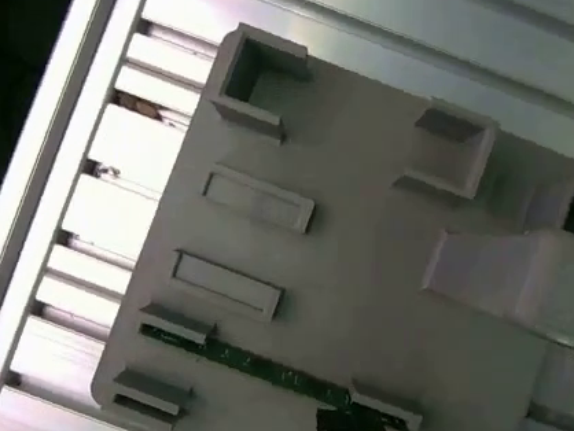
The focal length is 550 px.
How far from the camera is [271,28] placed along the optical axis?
0.955 feet

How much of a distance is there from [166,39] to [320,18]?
0.083 meters

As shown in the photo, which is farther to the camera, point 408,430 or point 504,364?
point 504,364

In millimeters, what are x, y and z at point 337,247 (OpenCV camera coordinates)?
(26, 17, 279)

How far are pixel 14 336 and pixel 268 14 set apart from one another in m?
0.217

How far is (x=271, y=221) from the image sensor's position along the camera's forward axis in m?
0.278

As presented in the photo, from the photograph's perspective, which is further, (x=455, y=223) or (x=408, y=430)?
(x=455, y=223)

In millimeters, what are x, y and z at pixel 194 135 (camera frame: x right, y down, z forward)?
(-47, -41, 283)

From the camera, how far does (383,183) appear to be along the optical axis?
0.916 feet

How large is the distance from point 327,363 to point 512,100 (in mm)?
170

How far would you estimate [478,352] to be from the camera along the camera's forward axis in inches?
10.92

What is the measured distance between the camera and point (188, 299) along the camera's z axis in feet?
0.917

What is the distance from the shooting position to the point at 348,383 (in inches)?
10.94

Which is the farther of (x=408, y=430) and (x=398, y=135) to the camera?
(x=398, y=135)

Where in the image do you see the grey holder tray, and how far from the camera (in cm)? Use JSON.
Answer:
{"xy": [357, 220], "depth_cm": 27.9}

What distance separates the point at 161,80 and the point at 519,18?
19.5 cm

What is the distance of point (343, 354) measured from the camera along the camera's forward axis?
0.913 ft

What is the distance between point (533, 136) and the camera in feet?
0.932
